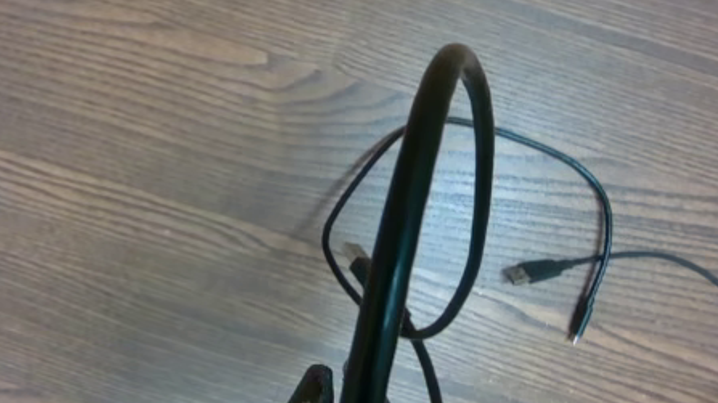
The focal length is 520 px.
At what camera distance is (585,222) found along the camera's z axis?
1.274 feet

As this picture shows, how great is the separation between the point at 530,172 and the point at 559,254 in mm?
64

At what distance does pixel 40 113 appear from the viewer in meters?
0.370

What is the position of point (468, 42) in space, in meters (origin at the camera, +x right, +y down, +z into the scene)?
(0.080, -0.117, 0.386)

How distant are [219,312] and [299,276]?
0.063m

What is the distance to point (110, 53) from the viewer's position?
14.68 inches

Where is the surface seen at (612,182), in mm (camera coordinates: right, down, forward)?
(188, -14, 390)

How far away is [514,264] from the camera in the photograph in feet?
1.263

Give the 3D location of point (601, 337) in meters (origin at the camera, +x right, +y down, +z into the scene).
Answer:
(0.180, 0.101, 0.387)

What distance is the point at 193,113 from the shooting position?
1.231ft

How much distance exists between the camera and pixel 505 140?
38.7 centimetres

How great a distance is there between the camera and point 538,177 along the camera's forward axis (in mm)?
387

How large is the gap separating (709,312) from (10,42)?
0.551 metres

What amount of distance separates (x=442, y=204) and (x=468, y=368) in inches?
4.79

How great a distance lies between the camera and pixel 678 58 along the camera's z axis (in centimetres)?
39.4

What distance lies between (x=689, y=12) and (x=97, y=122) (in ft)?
1.462

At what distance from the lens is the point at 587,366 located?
15.22 inches
